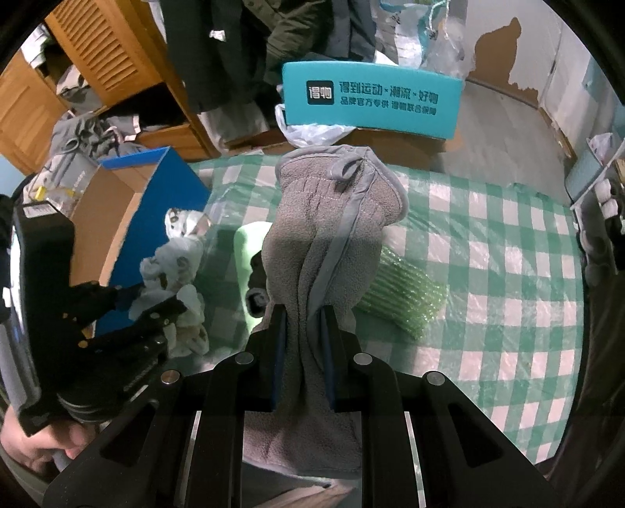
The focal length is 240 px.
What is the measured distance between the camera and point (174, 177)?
264mm

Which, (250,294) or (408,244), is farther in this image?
(408,244)

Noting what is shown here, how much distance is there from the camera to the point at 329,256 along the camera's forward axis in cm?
12.4

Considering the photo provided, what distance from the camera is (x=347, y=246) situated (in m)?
0.127

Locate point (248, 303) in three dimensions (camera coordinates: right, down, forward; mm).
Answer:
(-53, 50, 230)

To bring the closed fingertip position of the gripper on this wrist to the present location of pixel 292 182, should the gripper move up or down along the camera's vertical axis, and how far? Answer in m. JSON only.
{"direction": "up", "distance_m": 0.082}

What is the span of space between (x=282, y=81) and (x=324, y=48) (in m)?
0.111

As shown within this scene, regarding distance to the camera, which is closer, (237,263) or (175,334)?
(175,334)

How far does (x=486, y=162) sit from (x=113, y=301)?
44.21 inches

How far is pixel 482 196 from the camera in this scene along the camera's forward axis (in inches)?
10.14

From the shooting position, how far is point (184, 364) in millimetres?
247

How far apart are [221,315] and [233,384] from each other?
222 millimetres

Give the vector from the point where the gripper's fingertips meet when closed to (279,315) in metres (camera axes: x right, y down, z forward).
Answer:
(-0.012, -0.008, -0.023)

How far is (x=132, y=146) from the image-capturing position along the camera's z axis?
2.581 feet

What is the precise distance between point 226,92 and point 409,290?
579 mm

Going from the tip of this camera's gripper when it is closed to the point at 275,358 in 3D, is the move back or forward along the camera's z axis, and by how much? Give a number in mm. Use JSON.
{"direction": "back", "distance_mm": 50}

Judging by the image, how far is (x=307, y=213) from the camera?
136mm

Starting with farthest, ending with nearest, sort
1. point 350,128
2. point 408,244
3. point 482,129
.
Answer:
point 482,129 > point 350,128 > point 408,244

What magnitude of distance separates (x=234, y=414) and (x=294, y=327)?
66 millimetres

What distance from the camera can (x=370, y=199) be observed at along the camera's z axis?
0.443 ft

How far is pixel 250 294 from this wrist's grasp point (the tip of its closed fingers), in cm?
11.1

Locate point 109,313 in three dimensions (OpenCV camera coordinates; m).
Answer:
(-0.205, 0.065, 0.189)

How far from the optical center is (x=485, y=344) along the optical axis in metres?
0.211

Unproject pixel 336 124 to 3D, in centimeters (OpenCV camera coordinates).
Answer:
(6.7, -25.2, 42.2)

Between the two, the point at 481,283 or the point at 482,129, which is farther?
the point at 482,129

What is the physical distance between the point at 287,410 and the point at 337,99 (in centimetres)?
46.7

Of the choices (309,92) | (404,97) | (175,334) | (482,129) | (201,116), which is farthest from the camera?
(482,129)
